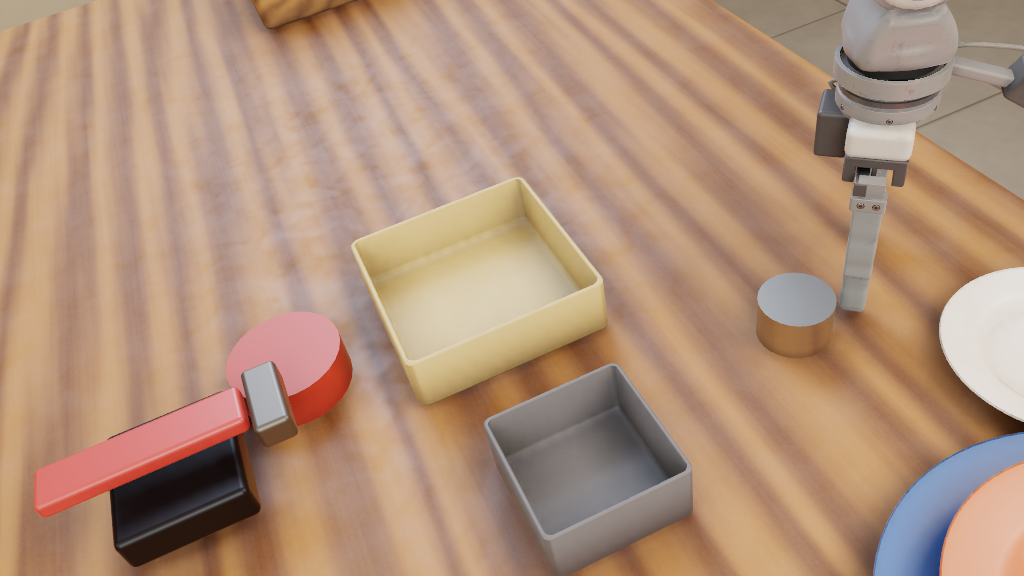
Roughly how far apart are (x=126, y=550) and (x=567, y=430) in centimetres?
29.8

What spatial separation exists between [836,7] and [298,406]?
253.8 centimetres

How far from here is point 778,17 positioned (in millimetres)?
2676

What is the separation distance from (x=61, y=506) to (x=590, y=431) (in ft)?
1.142

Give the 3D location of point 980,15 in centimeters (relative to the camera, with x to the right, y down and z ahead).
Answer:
(137.7, -80.1, 249.8)

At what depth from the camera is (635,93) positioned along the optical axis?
89.5cm

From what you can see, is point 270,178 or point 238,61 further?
point 238,61

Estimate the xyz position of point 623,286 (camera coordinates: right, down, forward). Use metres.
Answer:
(0.091, -0.001, 0.694)

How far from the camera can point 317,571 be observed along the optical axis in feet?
1.816

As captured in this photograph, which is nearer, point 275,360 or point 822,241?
point 275,360

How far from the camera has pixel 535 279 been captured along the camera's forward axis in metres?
0.710

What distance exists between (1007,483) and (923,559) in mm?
63

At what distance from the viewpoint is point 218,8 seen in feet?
4.034

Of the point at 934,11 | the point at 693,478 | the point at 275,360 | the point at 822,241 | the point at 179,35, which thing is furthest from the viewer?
the point at 179,35

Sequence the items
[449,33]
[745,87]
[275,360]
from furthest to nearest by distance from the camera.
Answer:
1. [449,33]
2. [745,87]
3. [275,360]

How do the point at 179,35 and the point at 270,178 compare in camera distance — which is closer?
the point at 270,178

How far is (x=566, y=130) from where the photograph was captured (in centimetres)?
86.7

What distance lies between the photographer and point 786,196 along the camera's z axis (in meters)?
0.741

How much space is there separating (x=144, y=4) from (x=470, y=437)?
1010mm

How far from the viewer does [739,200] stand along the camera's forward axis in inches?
29.40

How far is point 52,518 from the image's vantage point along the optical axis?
619 mm

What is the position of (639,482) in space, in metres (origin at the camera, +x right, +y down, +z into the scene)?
(0.084, 0.128, 0.557)

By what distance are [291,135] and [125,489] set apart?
0.485 m
